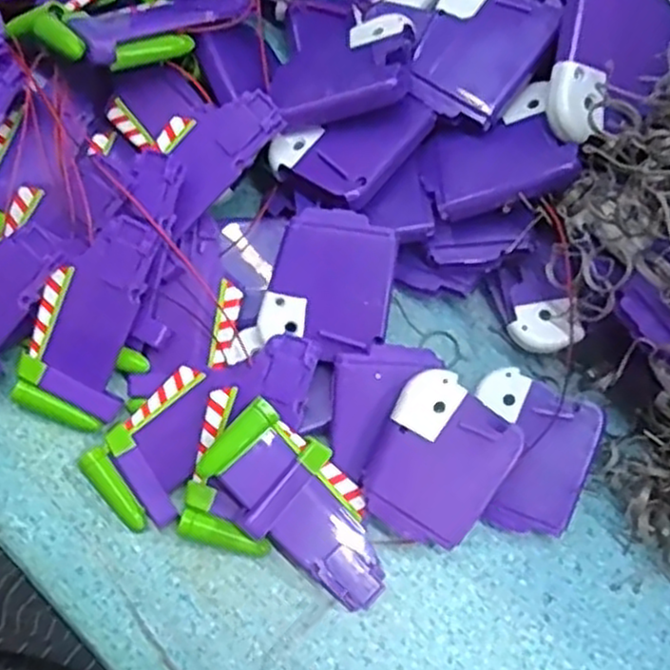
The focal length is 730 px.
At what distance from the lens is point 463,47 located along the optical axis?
30.9 cm

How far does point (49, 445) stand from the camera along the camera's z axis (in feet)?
1.007

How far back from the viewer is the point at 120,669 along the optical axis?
28.2 cm

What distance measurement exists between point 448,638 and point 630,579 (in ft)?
0.267

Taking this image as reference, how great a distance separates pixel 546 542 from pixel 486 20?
8.59 inches

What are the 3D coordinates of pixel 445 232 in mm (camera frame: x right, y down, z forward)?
(46, -43, 314)

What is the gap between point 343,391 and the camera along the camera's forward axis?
0.296 meters

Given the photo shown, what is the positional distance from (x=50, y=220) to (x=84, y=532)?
0.128m

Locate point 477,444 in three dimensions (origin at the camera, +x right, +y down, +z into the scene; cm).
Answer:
(5.6, 4.3, 29.0)

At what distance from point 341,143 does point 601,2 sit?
4.34 inches

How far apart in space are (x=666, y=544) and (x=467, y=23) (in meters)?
0.227

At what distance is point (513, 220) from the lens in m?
0.305

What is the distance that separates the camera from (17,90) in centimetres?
31.2

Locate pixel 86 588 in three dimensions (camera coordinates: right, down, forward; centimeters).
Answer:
(-10.1, 10.3, 29.1)

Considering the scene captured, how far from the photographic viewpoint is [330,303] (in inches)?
11.92

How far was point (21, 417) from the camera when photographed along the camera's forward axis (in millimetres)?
309

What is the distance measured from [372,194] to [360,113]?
3.3 cm

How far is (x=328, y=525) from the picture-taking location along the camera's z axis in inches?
11.43
